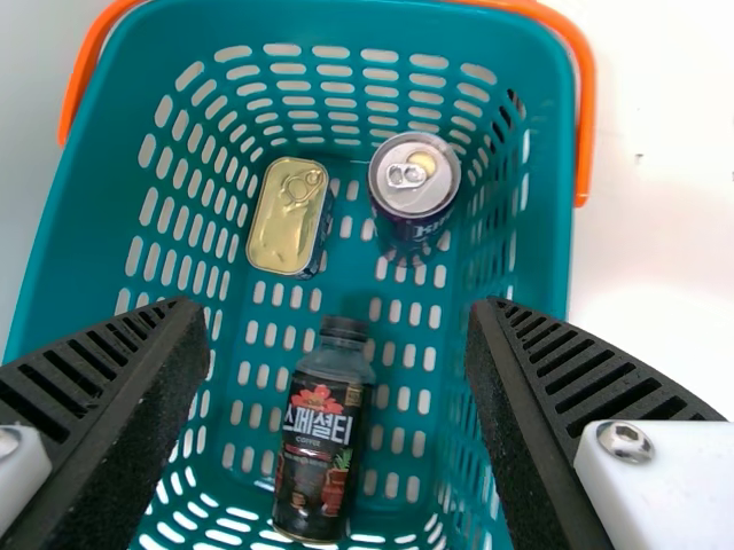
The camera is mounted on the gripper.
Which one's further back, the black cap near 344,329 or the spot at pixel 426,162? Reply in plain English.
the black cap near 344,329
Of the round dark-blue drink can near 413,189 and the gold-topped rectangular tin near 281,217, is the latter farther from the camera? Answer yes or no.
Yes
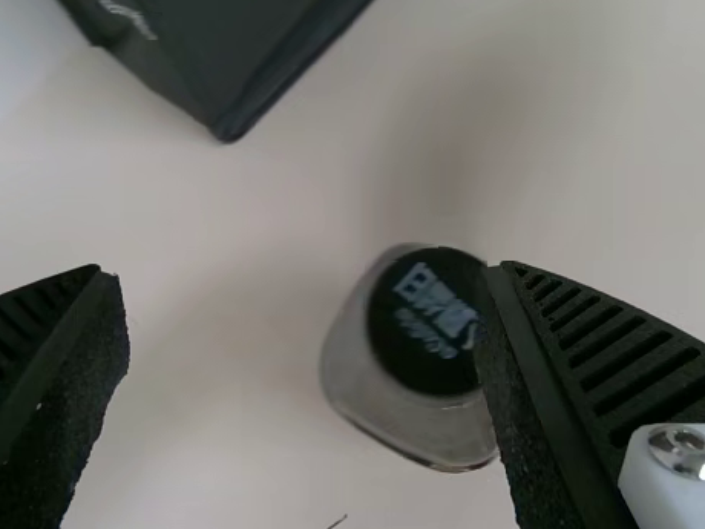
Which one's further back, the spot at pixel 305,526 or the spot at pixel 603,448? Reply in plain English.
the spot at pixel 305,526
